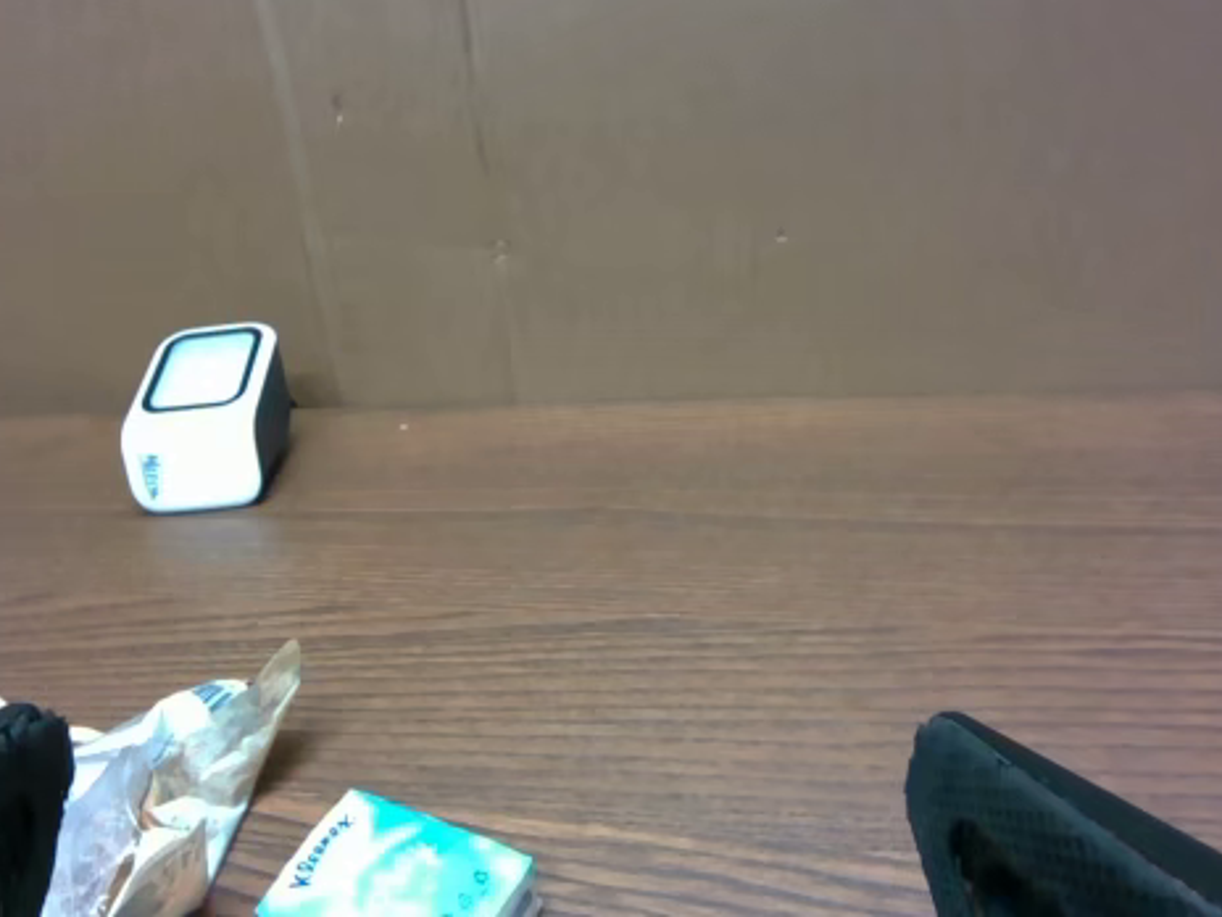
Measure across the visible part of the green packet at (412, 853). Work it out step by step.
Actual size ≈ 7.5 cm
Edges: (296, 853), (525, 853)
Size in pixels = 525 - 296 = 229 px
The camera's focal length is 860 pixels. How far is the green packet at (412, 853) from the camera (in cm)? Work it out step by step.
Depth = focal length * actual size / size in pixels = 860 * 7.5 / 229 = 28.2 cm
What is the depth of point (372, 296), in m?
0.651
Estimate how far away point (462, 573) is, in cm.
45.8
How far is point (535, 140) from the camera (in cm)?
56.9
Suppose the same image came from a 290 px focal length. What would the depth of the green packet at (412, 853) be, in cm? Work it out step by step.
Depth = focal length * actual size / size in pixels = 290 * 7.5 / 229 = 9.5 cm
